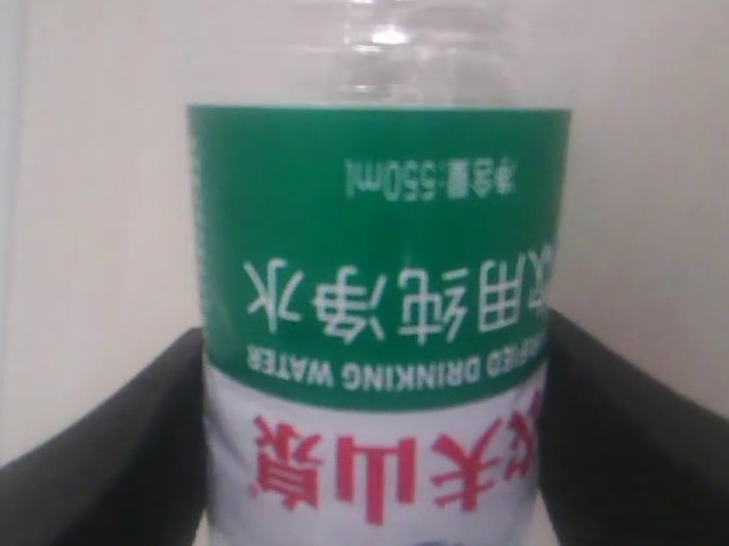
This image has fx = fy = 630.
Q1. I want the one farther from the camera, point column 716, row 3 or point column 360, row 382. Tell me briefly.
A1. point column 716, row 3

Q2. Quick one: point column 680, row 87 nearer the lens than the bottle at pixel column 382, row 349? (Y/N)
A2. N

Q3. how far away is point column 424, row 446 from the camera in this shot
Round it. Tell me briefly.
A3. 9 centimetres, roughly.

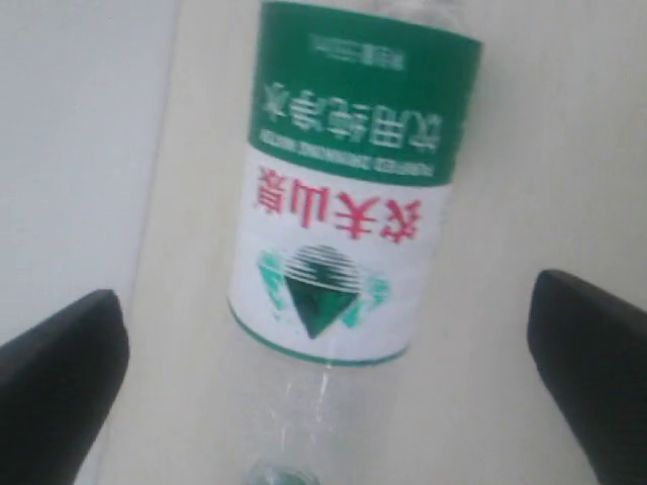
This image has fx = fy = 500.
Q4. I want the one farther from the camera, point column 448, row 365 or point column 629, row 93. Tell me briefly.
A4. point column 448, row 365

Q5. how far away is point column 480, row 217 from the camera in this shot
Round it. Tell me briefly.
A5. 18 centimetres, roughly.

